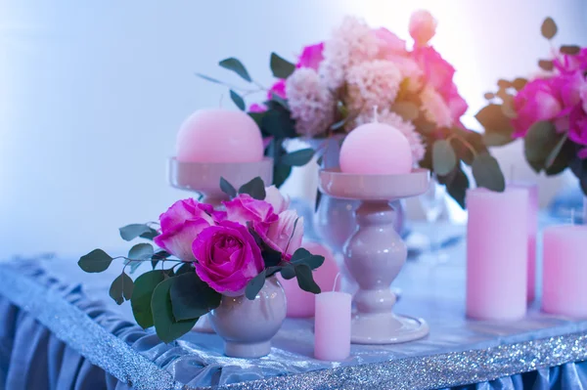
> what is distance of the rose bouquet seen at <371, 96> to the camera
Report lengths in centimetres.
144.4 centimetres
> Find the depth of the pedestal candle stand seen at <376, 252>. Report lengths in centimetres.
136.4 centimetres
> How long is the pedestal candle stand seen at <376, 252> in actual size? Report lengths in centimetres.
20.2 centimetres
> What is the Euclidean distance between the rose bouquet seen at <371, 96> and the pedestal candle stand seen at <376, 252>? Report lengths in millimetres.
212 millimetres
